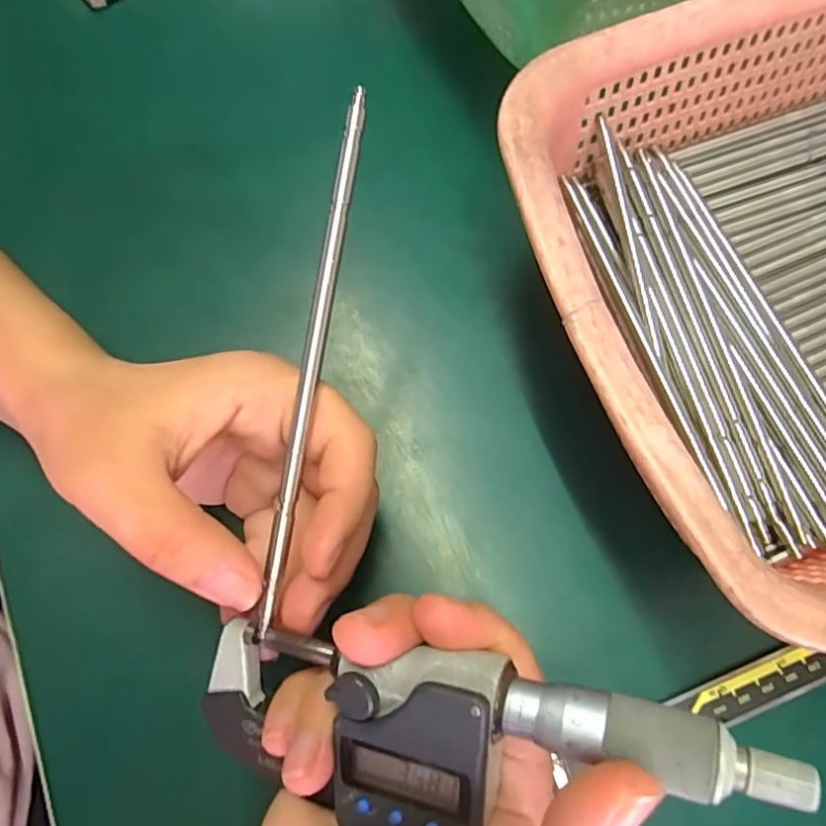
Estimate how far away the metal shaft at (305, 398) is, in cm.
17.6
